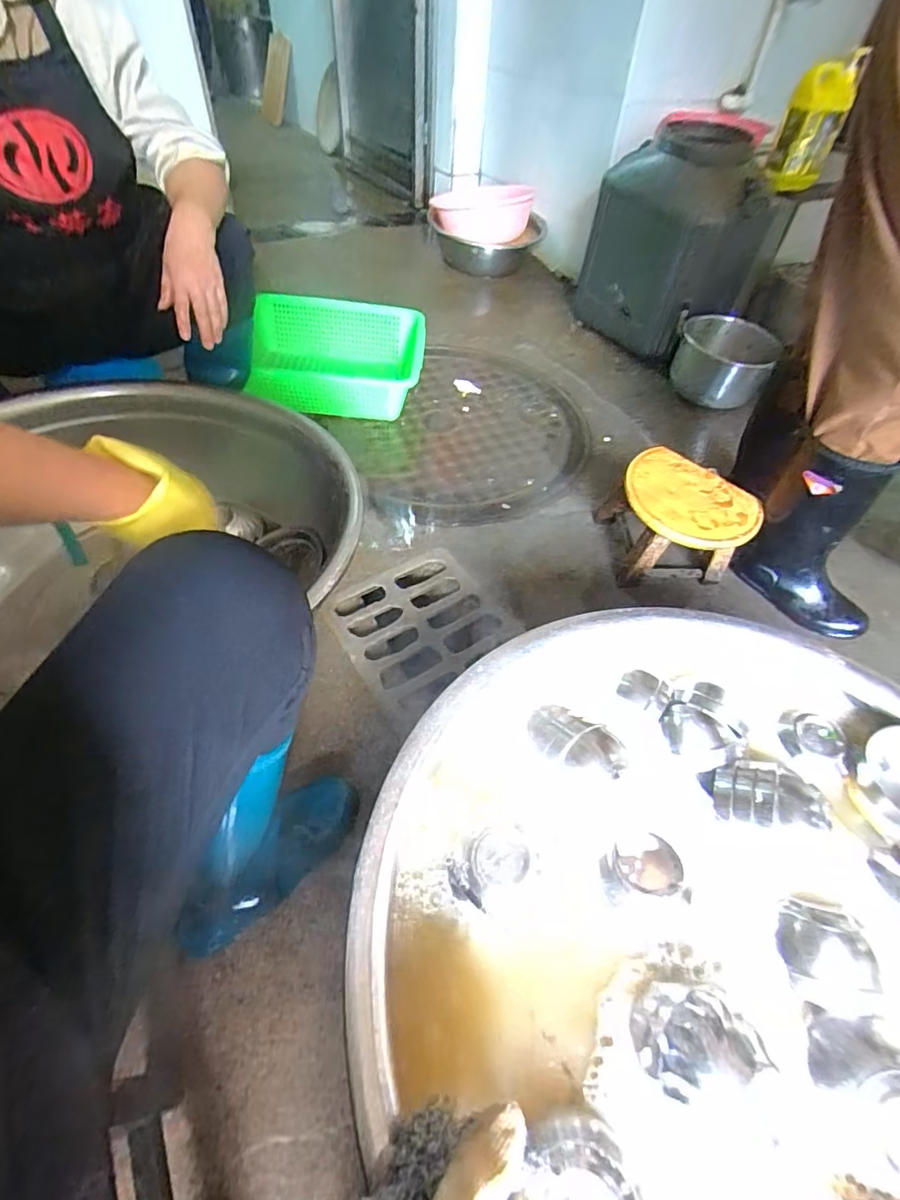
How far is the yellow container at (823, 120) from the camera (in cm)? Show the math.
Opposite edges: (857, 48), (795, 194)
Real size ≈ 39.1 cm
Apparent size = √((857 − 795)² + (194 − 48)²) = 159 px
Focal length ≈ 530 px
Distance = focal length × real size ÷ apparent size = 530 × 39.1 ÷ 159 = 130.3 cm
